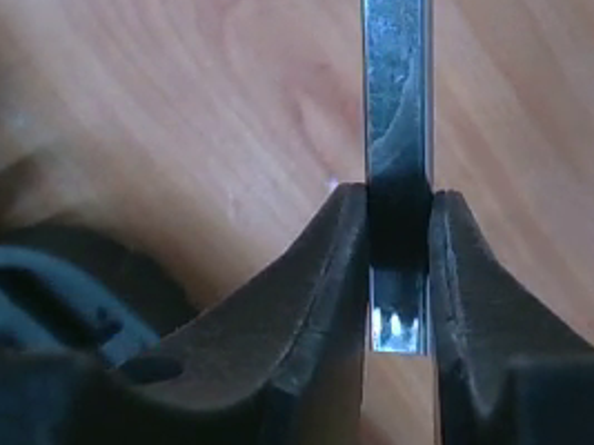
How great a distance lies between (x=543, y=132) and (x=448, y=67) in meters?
0.028

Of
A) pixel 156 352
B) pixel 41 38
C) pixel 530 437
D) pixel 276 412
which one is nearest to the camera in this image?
pixel 530 437

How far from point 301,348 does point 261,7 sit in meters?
0.133

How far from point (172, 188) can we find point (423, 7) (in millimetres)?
114

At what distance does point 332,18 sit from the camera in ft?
0.657

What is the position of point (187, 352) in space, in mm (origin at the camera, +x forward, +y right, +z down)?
(84, -10, 12)

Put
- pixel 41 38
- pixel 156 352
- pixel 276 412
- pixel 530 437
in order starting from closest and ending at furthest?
1. pixel 530 437
2. pixel 276 412
3. pixel 156 352
4. pixel 41 38

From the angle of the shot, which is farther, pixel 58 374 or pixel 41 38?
pixel 41 38

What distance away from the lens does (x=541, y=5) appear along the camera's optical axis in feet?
0.625

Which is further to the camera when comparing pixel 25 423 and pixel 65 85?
pixel 65 85

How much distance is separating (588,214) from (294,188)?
0.241 ft

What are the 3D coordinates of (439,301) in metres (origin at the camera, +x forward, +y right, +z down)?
(0.101, 0.017, 0.009)

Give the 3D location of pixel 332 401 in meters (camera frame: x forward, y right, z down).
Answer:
(0.087, 0.004, 0.017)

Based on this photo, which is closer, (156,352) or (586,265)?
(156,352)

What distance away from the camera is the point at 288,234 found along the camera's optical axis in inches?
8.84

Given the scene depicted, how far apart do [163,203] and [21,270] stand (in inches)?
1.41

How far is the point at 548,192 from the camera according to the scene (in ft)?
0.684

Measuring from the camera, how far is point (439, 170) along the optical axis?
0.211m

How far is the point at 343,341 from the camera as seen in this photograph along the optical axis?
0.096m

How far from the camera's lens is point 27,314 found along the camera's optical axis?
0.735 ft

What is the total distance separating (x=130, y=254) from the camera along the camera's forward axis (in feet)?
0.729

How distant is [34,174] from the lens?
0.229 meters

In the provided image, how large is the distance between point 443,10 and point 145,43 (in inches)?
2.81
